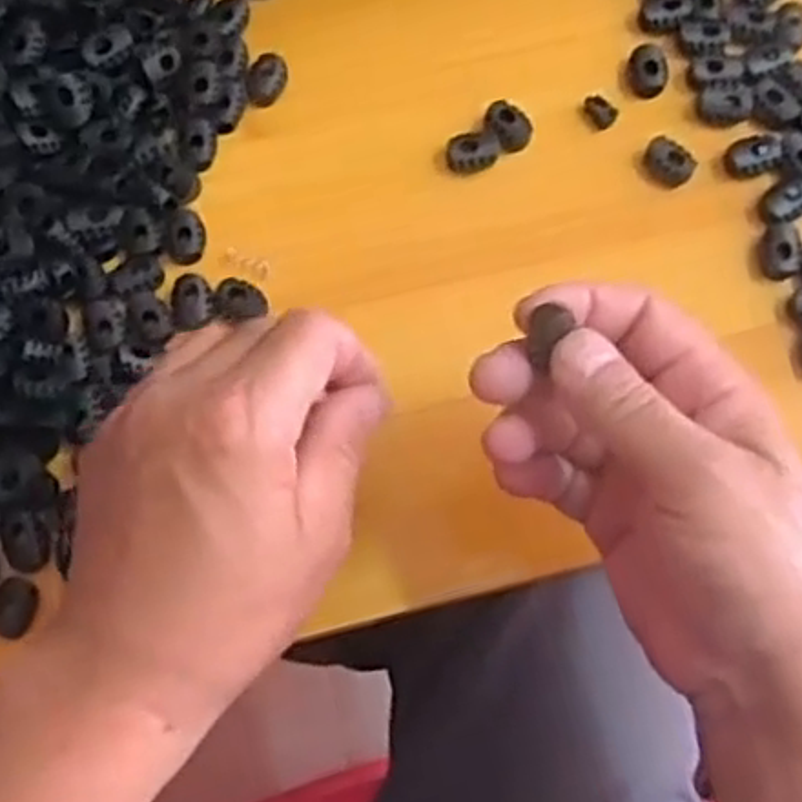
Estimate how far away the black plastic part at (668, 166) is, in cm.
46.6
